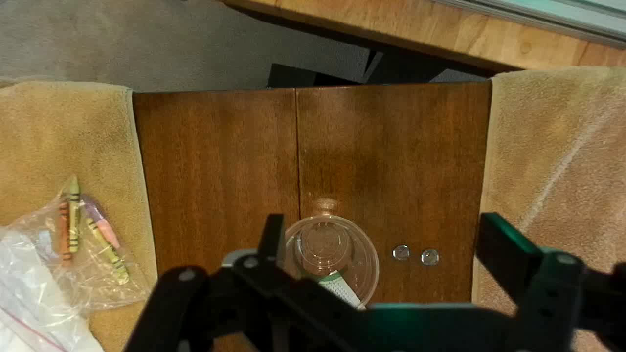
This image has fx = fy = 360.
Prompt: the depth at point (84, 84)? In cm, please.
Response: about 42.0 centimetres

Prompt: Which is closer: point (2, 105), point (77, 63)?
Response: point (2, 105)

Prompt: Checking: how far is point (132, 312) from my camera right now? In cm, please.
Response: about 43.2 centimetres

Prompt: Can you estimate how far point (77, 63) is from point (2, 105)? In cm, please.
Response: about 93.9 centimetres

